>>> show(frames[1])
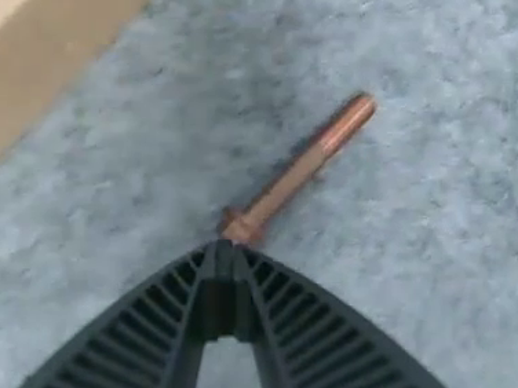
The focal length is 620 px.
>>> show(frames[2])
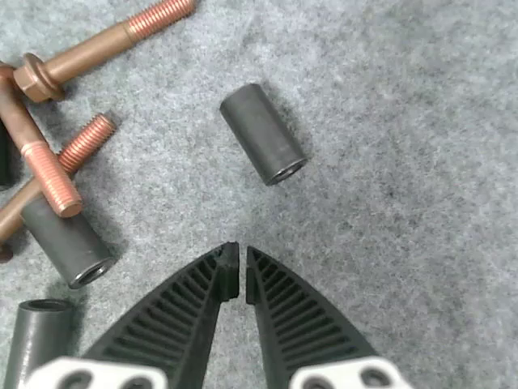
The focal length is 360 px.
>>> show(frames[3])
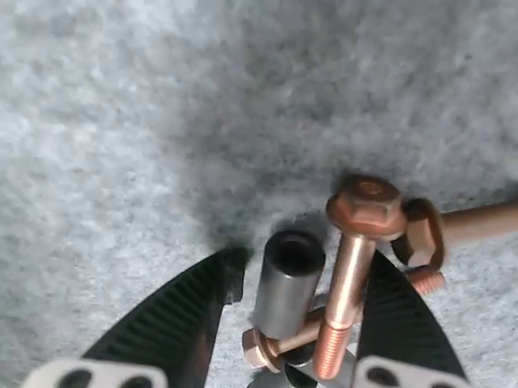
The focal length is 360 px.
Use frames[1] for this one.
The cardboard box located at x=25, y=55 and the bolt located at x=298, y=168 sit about 10 centimetres from each other.
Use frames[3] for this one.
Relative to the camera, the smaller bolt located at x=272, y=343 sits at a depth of 13 centimetres.
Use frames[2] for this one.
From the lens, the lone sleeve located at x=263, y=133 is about 13 centimetres away.
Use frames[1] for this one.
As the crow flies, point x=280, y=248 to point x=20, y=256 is 9 centimetres.
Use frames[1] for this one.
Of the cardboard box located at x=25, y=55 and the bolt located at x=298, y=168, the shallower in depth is the cardboard box.
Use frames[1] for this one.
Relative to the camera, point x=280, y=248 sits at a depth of 23 centimetres.
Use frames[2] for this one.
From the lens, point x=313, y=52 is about 15 centimetres away.
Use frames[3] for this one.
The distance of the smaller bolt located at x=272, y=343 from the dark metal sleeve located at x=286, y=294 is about 4 centimetres.
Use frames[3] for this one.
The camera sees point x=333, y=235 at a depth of 11 centimetres.
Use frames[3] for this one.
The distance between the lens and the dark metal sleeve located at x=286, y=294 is 10 centimetres.
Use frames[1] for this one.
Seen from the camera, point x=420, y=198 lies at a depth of 23 centimetres.
